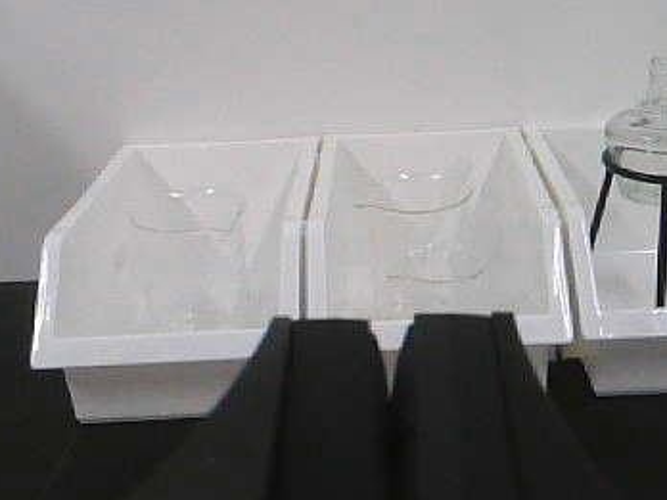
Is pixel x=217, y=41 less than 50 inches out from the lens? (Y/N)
Y.
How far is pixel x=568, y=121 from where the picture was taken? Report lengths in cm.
73.0 centimetres.
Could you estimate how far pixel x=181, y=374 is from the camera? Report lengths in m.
0.575 metres.
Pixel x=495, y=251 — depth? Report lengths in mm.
610 millimetres.
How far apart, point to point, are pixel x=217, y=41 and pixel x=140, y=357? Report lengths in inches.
10.6 inches.
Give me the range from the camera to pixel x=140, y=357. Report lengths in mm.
554 millimetres.
